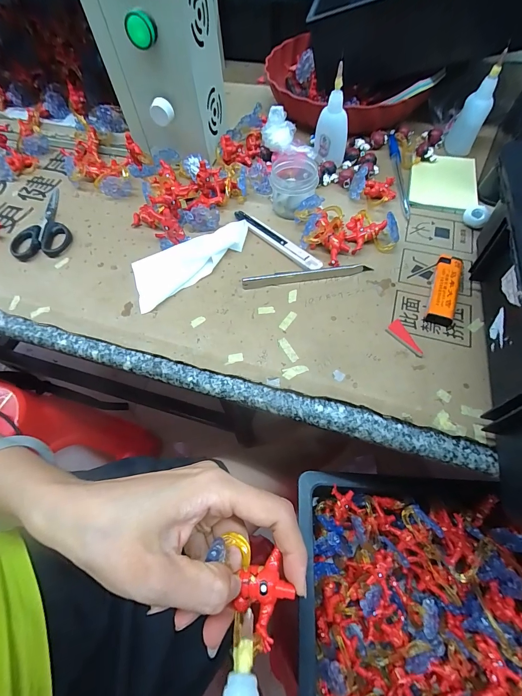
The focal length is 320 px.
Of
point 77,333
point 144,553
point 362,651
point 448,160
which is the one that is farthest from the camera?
point 448,160

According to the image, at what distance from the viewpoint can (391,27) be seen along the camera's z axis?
0.375 m

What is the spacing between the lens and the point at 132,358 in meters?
0.308

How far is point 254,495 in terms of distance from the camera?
6.86 inches

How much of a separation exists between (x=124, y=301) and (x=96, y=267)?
0.221ft

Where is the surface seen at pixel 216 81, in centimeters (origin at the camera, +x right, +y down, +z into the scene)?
(-5.6, -33.5, 40.0)

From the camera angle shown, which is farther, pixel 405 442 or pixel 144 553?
pixel 405 442

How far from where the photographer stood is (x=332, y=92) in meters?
0.362

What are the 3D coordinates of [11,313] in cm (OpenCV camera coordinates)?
(-26.7, -3.7, 34.1)

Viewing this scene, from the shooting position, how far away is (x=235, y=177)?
0.401 metres

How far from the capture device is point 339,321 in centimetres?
30.5

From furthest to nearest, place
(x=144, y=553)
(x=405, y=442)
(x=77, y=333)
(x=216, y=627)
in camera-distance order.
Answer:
(x=77, y=333) > (x=405, y=442) > (x=216, y=627) > (x=144, y=553)

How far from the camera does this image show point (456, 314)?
305mm

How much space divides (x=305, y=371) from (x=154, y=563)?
17.9 centimetres

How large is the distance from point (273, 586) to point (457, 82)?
0.607 metres

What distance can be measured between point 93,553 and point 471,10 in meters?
0.605

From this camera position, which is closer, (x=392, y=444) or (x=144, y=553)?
(x=144, y=553)

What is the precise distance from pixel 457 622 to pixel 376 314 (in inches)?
14.24

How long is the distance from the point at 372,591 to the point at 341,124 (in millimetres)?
540

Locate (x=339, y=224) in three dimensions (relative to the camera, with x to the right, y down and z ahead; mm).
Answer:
(88, -138, 356)

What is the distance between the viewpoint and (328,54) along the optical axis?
408 millimetres

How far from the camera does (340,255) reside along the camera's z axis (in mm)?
347

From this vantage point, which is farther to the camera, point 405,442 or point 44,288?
point 44,288
